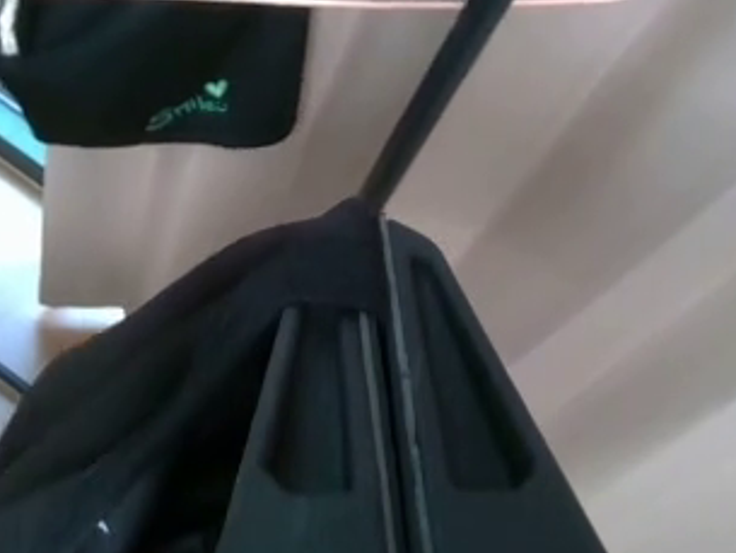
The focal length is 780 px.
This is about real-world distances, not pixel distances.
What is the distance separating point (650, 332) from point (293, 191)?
0.442m

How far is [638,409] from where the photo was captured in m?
0.861

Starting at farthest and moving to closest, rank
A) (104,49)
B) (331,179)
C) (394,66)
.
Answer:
1. (331,179)
2. (394,66)
3. (104,49)

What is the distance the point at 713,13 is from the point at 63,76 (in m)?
0.508

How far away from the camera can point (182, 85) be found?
0.736 m

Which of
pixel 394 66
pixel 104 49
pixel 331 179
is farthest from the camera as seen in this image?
pixel 331 179

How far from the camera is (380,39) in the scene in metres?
0.744

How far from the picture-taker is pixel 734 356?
754 mm

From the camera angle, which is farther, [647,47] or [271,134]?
[271,134]

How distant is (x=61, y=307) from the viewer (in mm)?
1320

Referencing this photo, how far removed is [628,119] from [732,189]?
0.335 feet

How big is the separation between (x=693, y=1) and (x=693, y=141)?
10.9 centimetres

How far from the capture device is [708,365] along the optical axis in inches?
30.62

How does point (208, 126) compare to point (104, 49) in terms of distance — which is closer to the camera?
point (104, 49)

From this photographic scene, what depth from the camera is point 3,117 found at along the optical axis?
1474mm

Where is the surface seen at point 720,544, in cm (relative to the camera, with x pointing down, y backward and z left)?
(31.9, -95.5, -41.9)

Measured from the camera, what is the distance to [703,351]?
78.0 centimetres

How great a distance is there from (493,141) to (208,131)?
0.290m

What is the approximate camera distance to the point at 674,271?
2.419 ft

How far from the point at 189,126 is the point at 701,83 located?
0.474m

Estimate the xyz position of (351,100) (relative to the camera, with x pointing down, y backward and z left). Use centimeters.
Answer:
(-18.3, -81.6, 1.7)

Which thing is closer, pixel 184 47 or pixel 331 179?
pixel 184 47

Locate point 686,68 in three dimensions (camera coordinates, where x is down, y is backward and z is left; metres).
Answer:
(-0.163, -0.632, -0.250)
